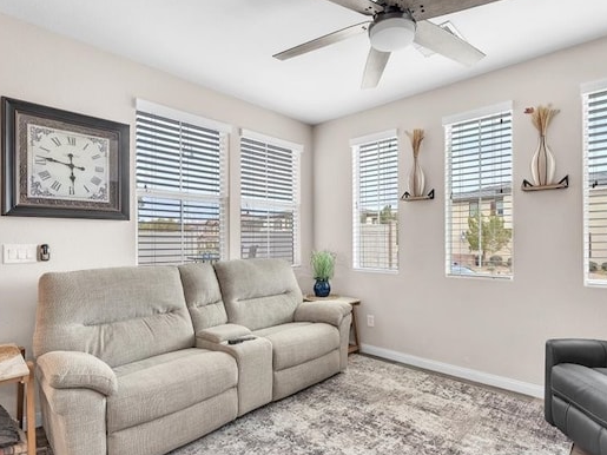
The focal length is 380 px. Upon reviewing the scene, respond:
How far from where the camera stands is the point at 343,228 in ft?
14.5

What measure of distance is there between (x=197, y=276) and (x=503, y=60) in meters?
3.03

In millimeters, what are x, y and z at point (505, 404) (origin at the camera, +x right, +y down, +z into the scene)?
(1528, 1343, 2813)

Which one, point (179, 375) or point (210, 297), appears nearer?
point (179, 375)

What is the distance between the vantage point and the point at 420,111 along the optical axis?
3.73m

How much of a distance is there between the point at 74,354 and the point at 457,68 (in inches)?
134

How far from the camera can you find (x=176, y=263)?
3.48 m

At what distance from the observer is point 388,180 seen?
13.3 feet

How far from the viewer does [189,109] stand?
11.6 ft

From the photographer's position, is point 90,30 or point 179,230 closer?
point 90,30

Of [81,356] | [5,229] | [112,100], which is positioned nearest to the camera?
[81,356]

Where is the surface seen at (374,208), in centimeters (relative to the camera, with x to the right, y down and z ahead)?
(78, -21, 418)

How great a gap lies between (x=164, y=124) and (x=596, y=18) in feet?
10.9

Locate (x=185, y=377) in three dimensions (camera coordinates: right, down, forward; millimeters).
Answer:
(-701, 899, 2306)

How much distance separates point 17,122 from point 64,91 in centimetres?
39

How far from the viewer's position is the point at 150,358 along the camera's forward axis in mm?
2622

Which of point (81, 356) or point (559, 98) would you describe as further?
point (559, 98)

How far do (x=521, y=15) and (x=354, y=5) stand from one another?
1291 mm

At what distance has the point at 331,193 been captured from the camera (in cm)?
458

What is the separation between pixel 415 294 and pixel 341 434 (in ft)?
5.61

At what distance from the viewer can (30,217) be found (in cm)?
263

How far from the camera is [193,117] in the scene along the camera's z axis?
140 inches

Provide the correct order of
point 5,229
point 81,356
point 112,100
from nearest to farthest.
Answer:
1. point 81,356
2. point 5,229
3. point 112,100
